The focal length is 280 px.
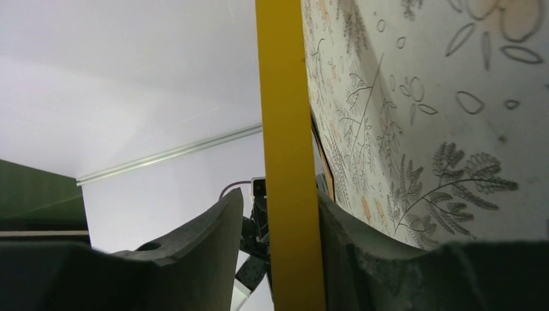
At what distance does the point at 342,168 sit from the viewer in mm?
286

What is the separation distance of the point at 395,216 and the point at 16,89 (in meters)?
0.782

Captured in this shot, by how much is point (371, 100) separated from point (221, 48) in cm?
58.4

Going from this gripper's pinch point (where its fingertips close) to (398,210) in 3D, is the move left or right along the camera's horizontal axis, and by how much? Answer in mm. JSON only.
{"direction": "right", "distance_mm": 61}

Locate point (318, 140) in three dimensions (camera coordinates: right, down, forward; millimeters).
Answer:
(61, -27, 420)

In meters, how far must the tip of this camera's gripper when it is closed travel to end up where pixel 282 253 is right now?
0.046

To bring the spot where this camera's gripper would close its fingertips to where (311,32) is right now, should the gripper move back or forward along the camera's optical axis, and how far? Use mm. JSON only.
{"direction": "forward", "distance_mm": 86}

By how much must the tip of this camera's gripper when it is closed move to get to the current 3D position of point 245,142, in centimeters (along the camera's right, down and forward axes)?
(-12.4, -8.3, 96.0)

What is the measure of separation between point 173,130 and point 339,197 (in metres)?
0.748

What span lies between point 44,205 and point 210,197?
4.542ft

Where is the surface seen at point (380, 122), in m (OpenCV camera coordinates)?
(0.048, -0.017, 0.129)

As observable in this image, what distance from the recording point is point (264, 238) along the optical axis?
0.563 metres

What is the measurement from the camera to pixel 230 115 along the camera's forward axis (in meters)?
0.973

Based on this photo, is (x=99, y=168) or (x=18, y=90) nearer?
(x=18, y=90)

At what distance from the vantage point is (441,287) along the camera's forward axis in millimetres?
33

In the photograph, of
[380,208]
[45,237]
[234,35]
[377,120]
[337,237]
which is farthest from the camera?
[45,237]

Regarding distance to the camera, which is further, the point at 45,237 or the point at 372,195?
the point at 45,237

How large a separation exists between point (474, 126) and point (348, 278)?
4.6cm

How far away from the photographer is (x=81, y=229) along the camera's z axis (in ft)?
7.563

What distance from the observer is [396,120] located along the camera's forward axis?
11.0 cm

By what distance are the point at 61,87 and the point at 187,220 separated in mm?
619

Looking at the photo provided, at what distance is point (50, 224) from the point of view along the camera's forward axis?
203.8 cm

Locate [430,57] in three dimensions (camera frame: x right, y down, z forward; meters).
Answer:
(0.041, -0.027, 0.074)

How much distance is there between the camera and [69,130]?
0.793 meters

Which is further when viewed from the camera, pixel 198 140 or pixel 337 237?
pixel 198 140

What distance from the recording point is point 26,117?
2.263 ft

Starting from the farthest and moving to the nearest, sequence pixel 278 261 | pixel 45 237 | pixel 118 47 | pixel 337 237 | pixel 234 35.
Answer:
pixel 45 237 → pixel 234 35 → pixel 118 47 → pixel 278 261 → pixel 337 237
